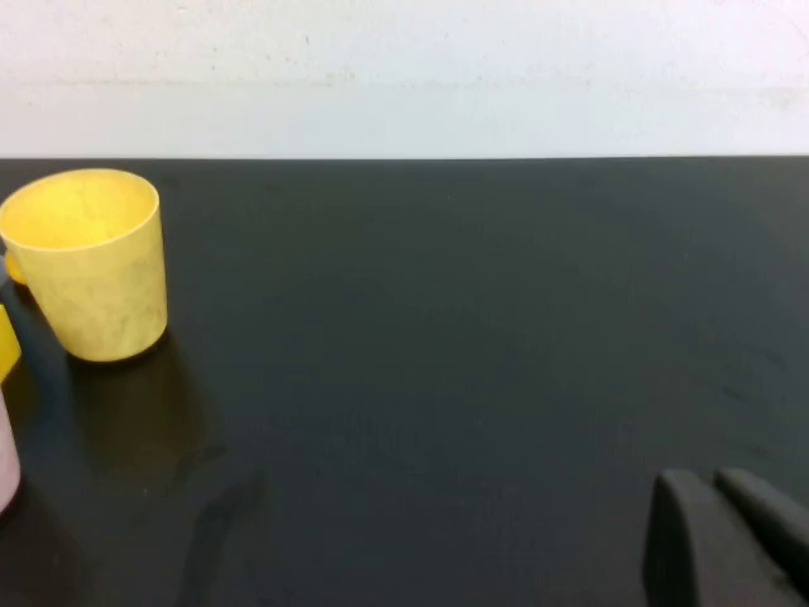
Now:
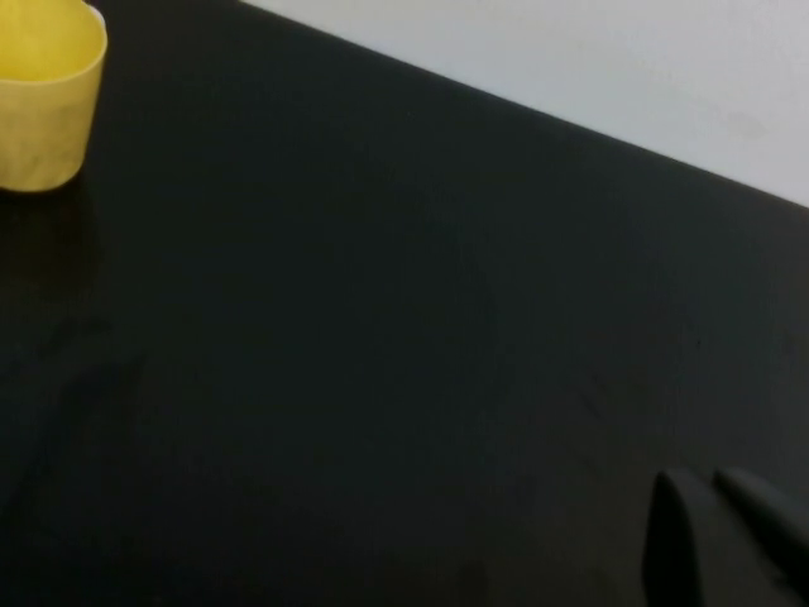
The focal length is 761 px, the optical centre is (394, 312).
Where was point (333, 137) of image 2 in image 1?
[388, 232]
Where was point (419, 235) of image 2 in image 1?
[499, 290]
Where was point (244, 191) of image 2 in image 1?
[319, 300]
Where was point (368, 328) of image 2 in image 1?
[477, 385]
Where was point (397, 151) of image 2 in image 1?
[453, 226]
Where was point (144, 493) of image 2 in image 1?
[298, 600]
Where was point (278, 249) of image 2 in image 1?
[366, 339]
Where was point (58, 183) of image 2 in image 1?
[151, 342]
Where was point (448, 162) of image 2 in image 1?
[505, 221]
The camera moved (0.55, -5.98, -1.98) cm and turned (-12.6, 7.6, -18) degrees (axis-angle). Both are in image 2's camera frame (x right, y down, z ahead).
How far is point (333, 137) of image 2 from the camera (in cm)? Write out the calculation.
In image 1: (388, 232)
Lens distortion: small
Corrected for the turn = (388, 232) rotated by (12.6, -7.6, 18) degrees = (339, 43)
Shift in y = 43 - 137 = -94 px
Pixels from centre = 43 - 312 = -269 px
Depth = (focal length * move down - pixels from centre * move ahead) / shift = (761 * (-5.98) - (-269) * (-1.98)) / (-94) = (-4550.78 - 532.62) / (-94) = -5083.4 / (-94) = 54.1 cm
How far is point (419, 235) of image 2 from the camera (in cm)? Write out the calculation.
In image 1: (499, 290)
Lens distortion: small
Corrected for the turn = (499, 290) rotated by (12.6, -7.6, 18) degrees = (428, 141)
Shift in y = 141 - 235 = -94 px
Pixels from centre = 141 - 312 = -171 px
Depth = (focal length * move down - pixels from centre * move ahead) / shift = (761 * (-5.98) - (-171) * (-1.98)) / (-94) = (-4550.78 - 338.58) / (-94) = -4889.36 / (-94) = 52.0 cm
